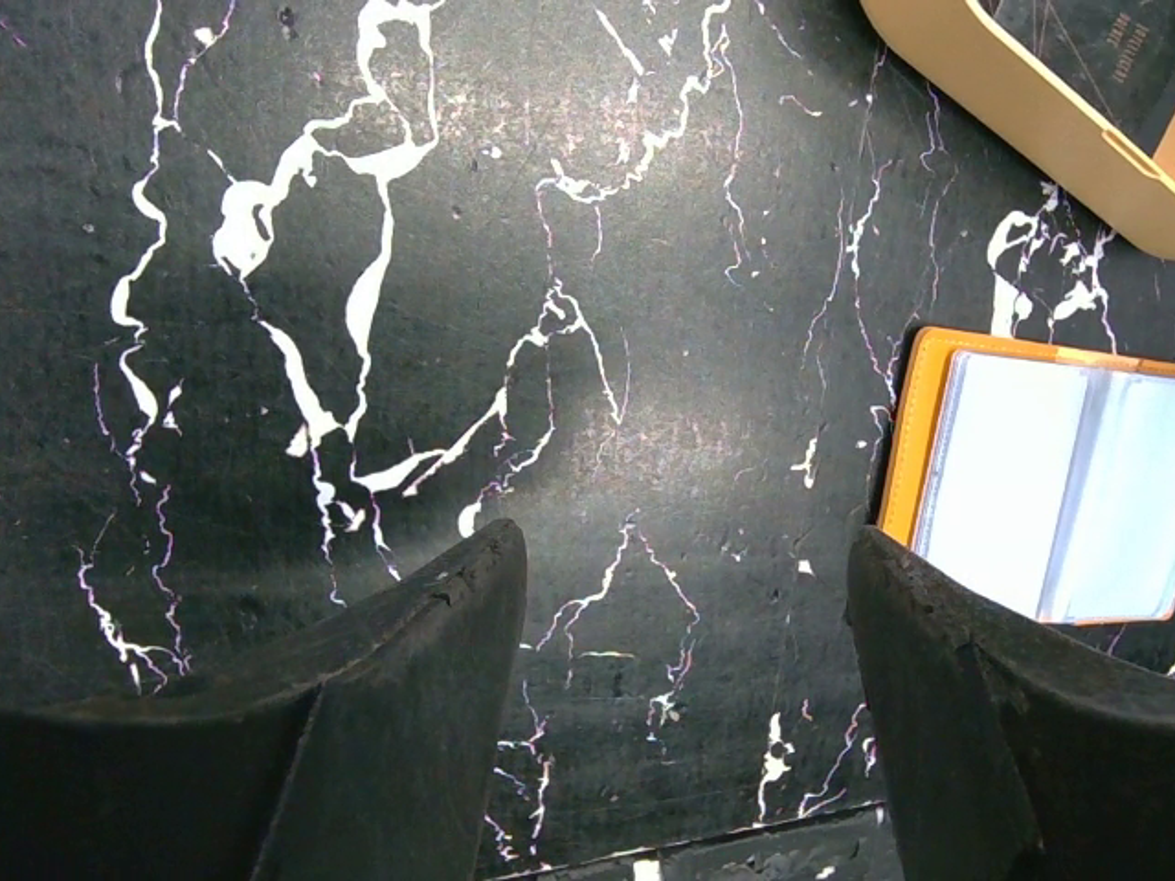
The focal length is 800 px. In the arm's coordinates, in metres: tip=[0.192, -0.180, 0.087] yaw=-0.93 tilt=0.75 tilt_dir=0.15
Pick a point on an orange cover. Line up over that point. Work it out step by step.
Orange cover: at (940, 340)
Where the gripper would land: (577, 454)
Error right in the picture ~ 0.114 m
Error up in the picture ~ 0.027 m
Picture right, in the arm's axes = (cos(yaw), sin(yaw)) = (cos(-0.93), sin(-0.93)) = (0.598, -0.802)
Picture up, in the arm's axes = (-sin(yaw), cos(yaw)) = (0.802, 0.598)
Move = error right * picture right + error up * picture up = 0.114 * (0.598, -0.802) + 0.027 * (0.802, 0.598) = (0.090, -0.075) m
Goal = tip + move = (0.192, -0.180) + (0.090, -0.075) = (0.282, -0.255) m
Distance to move = sqrt(0.090**2 + (-0.075)**2) = 0.117 m
Lined up before the move (within 0.02 m)? 0.117 >= 0.02, so no
